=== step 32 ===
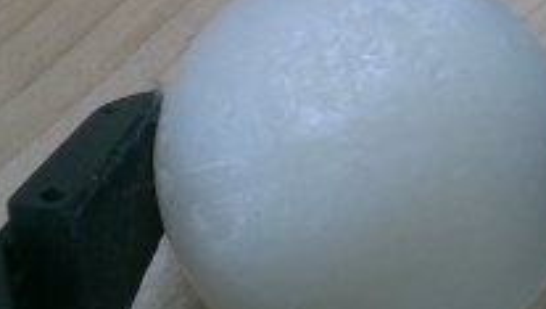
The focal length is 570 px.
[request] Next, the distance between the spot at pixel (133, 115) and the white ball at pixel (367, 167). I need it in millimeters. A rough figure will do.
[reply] Approx. 37 mm.
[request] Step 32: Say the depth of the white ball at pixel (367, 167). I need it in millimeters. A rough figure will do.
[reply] Approx. 69 mm.
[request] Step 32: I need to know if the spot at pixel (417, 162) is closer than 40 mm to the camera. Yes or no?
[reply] No.
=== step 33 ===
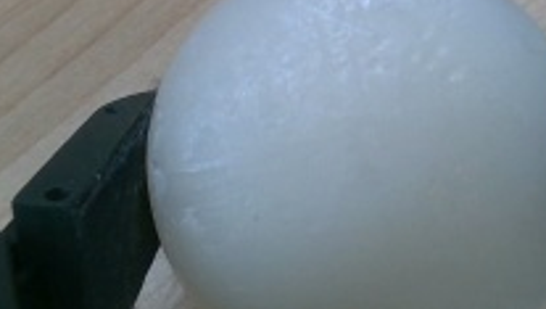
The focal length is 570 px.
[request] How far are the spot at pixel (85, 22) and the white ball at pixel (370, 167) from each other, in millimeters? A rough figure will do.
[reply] Approx. 97 mm.
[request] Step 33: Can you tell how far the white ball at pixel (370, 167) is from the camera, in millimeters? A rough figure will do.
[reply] Approx. 70 mm.
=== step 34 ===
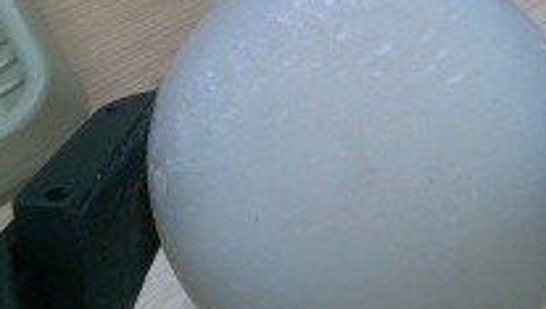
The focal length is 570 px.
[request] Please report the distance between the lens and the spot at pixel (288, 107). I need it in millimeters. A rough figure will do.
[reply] Approx. 73 mm.
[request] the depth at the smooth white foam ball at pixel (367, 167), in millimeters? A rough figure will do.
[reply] Approx. 71 mm.
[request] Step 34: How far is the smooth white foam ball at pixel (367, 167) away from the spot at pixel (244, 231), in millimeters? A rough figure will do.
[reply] Approx. 18 mm.
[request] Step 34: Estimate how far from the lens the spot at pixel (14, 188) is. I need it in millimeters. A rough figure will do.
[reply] Approx. 212 mm.
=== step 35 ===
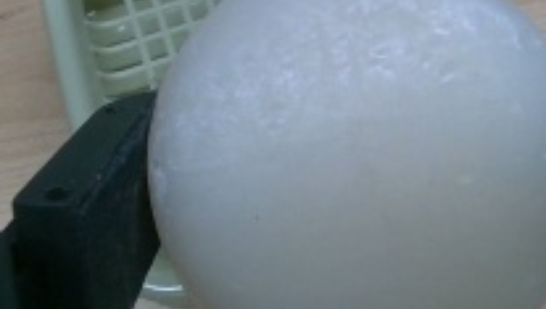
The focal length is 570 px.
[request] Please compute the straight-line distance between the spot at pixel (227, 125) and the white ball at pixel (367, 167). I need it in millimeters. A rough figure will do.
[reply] Approx. 18 mm.
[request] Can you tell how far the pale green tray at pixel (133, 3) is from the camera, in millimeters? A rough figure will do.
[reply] Approx. 195 mm.
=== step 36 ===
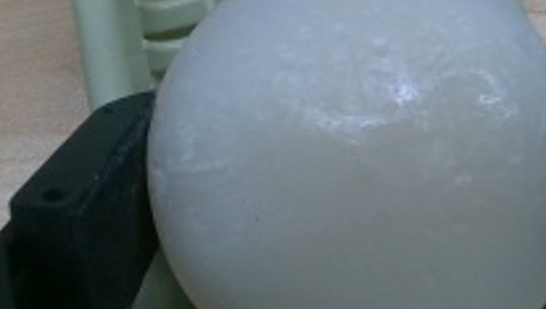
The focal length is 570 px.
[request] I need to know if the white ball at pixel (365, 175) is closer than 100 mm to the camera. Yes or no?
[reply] Yes.
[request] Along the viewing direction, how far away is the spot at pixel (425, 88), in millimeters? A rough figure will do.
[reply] Approx. 69 mm.
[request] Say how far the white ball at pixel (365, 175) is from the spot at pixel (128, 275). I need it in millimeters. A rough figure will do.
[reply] Approx. 36 mm.
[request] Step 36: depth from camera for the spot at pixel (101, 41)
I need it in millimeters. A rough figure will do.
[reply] Approx. 109 mm.
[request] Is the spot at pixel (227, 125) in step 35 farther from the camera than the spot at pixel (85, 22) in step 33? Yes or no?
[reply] No.
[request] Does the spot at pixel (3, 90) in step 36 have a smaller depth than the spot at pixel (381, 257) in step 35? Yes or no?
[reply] No.
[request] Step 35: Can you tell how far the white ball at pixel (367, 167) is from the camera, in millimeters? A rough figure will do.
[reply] Approx. 70 mm.
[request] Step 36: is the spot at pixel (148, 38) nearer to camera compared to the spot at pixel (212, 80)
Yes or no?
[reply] No.
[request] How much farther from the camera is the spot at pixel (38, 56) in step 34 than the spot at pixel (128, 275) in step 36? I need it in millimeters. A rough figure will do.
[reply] 109 mm.
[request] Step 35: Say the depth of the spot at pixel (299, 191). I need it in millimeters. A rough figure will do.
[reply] Approx. 71 mm.
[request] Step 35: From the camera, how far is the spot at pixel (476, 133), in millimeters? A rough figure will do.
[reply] Approx. 71 mm.
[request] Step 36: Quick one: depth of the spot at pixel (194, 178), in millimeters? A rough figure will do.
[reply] Approx. 75 mm.
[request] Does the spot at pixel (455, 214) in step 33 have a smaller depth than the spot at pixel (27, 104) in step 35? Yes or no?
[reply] Yes.
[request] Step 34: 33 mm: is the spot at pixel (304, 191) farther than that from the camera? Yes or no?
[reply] Yes.
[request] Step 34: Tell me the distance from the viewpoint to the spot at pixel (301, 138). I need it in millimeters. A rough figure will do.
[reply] Approx. 72 mm.
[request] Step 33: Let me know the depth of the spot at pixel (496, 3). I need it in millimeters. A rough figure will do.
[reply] Approx. 77 mm.
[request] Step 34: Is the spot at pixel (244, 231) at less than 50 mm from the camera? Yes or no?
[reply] No.
